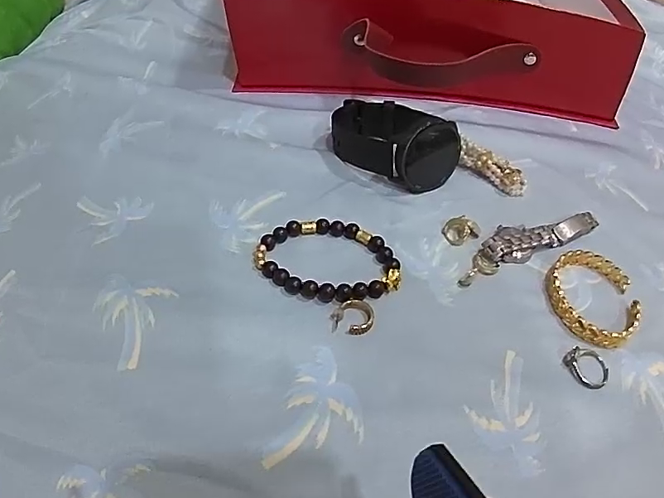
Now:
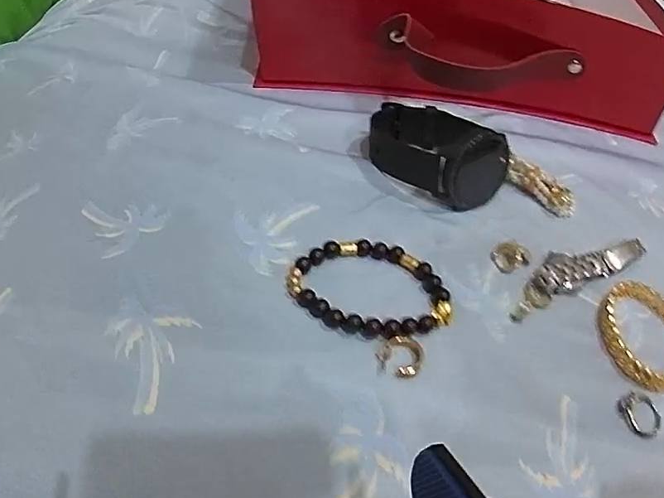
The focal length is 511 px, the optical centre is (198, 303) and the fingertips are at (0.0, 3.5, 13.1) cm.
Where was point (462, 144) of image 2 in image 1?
[412, 132]
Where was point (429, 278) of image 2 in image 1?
[381, 249]
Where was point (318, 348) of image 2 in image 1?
[280, 312]
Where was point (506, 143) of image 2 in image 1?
[456, 130]
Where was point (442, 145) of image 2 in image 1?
[396, 134]
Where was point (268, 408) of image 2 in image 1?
[235, 362]
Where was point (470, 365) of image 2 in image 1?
[418, 325]
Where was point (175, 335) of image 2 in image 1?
[155, 303]
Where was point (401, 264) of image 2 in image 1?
[356, 239]
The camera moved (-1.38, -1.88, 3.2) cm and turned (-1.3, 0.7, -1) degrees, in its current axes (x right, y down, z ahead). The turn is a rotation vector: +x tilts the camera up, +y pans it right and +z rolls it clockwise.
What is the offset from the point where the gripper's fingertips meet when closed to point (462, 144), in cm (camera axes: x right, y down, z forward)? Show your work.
In image 1: (412, 132)
Lens distortion: too large to triangulate
Depth by eye ~ 21.5 cm
Right of the camera ~ 12.8 cm
Down from the camera ~ -7.7 cm
From the fingertips = (right, down, depth) - fingertips = (12.8, -7.7, 21.5) - (0.0, 3.5, 13.1) = (12.8, -11.2, 8.4) cm
Would closing now pinch that exact spot? no
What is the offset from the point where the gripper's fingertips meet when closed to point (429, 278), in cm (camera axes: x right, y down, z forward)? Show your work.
In image 1: (381, 249)
Lens distortion: too large to triangulate
Depth by eye ~ 21.2 cm
Right of the camera ~ 10.3 cm
Down from the camera ~ -1.2 cm
From the fingertips = (right, down, depth) - fingertips = (10.3, -1.2, 21.2) - (0.0, 3.5, 13.1) = (10.3, -4.7, 8.1) cm
Would closing now pinch that exact spot? no
